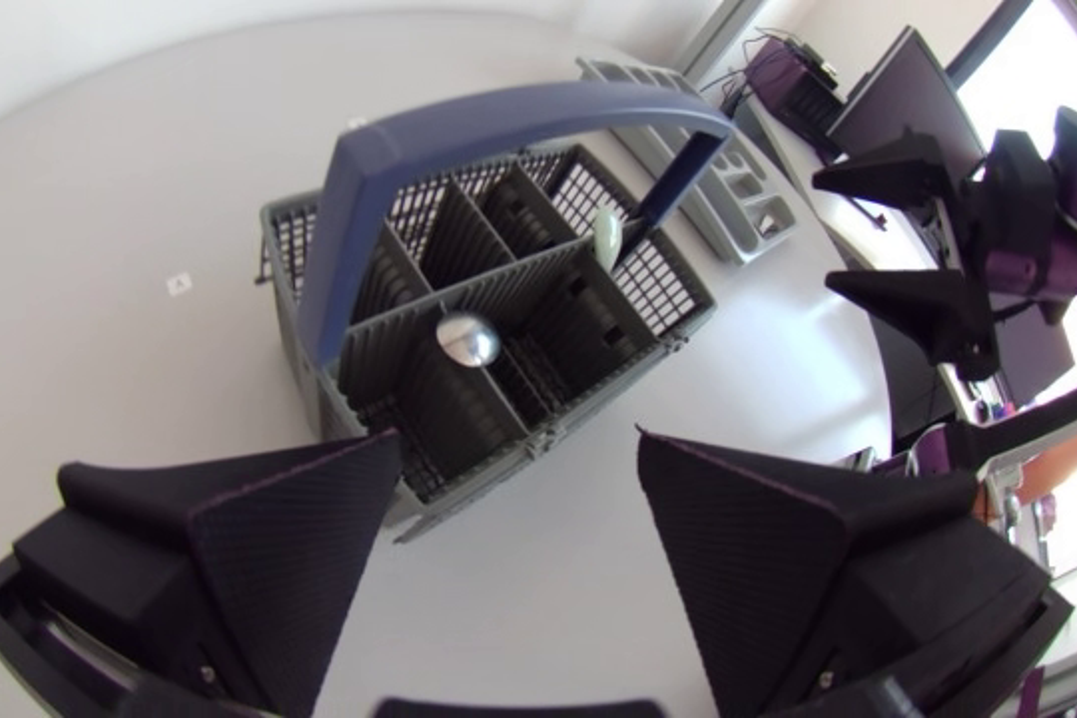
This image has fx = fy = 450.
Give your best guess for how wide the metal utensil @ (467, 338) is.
roughly 3.0 cm
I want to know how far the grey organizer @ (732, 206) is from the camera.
roughly 53.9 cm
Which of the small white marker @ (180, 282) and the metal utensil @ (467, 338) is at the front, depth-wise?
the metal utensil
